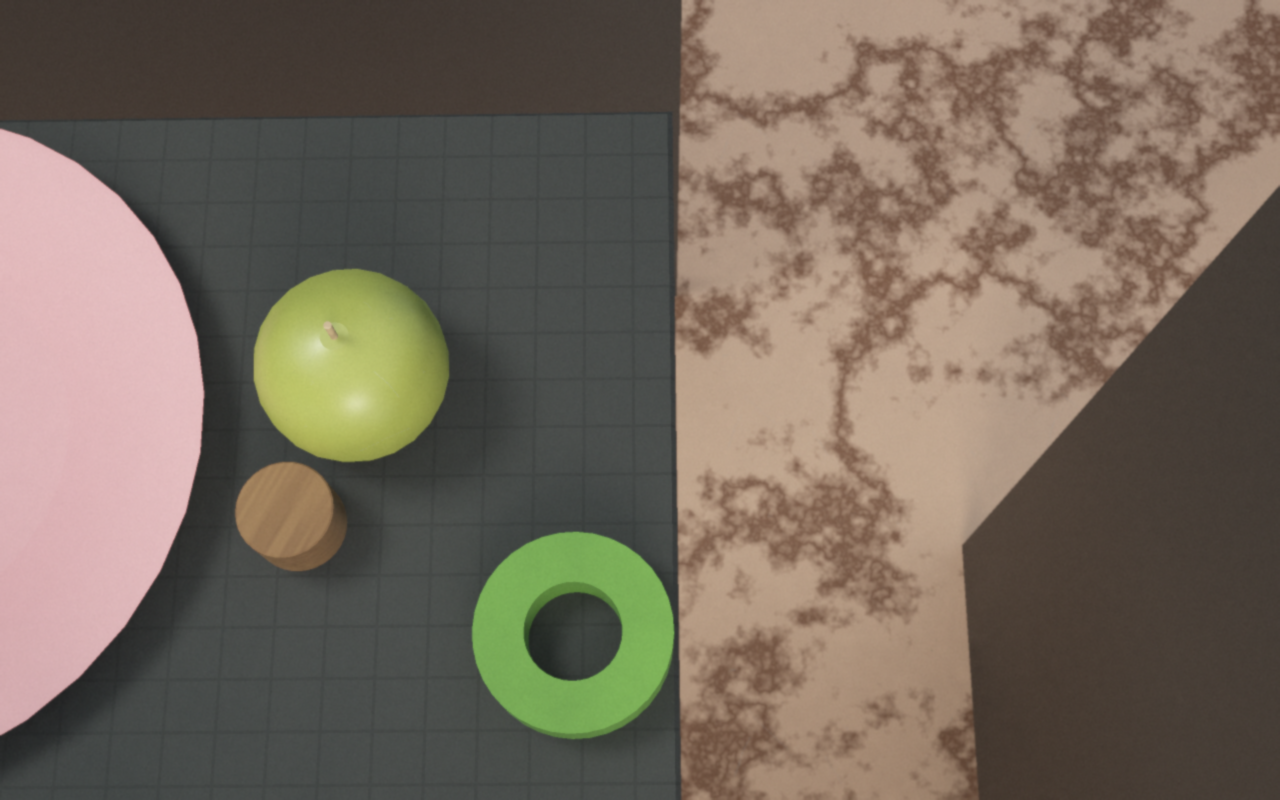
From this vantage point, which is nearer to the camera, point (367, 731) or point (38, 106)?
point (367, 731)

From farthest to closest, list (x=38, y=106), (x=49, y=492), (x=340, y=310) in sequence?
(x=38, y=106) > (x=49, y=492) > (x=340, y=310)

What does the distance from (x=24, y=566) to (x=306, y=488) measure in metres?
0.10

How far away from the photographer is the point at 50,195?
0.55 metres

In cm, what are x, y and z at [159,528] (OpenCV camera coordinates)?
(-15.9, 4.2, 51.6)

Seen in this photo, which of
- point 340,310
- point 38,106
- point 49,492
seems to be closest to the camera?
point 340,310

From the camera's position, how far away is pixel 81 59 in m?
1.03

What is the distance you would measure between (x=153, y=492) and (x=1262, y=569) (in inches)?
18.55

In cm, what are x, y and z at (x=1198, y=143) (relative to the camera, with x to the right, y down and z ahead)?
(53.5, -24.6, 149.6)

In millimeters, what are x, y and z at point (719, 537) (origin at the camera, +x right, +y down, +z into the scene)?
(71, 123, 1391)

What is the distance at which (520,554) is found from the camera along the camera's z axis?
1.671ft

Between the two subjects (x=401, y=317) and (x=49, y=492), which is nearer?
(x=401, y=317)

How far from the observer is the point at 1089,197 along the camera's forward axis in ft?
4.86

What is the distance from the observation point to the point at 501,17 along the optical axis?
3.236ft

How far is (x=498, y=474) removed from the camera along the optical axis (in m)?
0.54

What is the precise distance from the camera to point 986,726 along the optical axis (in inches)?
50.64

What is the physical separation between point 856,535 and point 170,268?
934 millimetres

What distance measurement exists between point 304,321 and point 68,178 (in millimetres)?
126

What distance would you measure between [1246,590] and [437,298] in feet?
1.31

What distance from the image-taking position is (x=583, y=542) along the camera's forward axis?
1.674 feet

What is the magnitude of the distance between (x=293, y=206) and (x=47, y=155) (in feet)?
0.29

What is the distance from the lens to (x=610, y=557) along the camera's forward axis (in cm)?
50.9
